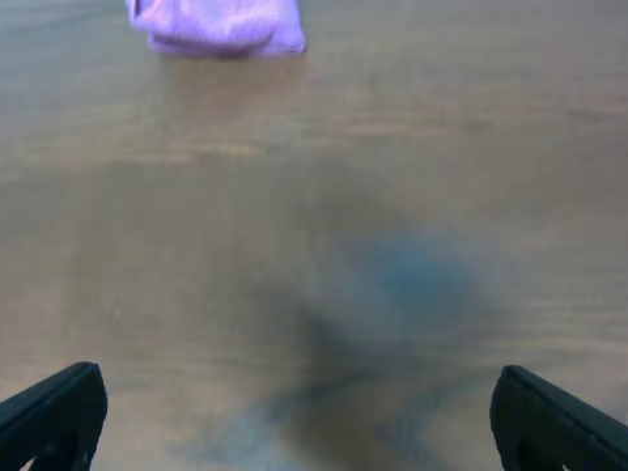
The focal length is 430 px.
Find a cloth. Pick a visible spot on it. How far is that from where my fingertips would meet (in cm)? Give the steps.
Where the fingertips would meet: pixel (290, 386), depth ≈ 9.5 cm
Cloth: pixel (192, 26), depth ≈ 37.1 cm
Ahead = object depth - fingertip depth = 37.1 - 9.5 = 27.6 cm
Right of the fingertips ≈ -8.8 cm
Down from the fingertips ≈ -21.8 cm
Distance = √(ahead² + right² + down²) = √(27.6² + (-8.8)² + (-21.8)²) = 36.3 cm
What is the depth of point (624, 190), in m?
0.29
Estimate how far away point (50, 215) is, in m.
0.35
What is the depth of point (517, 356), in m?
0.25
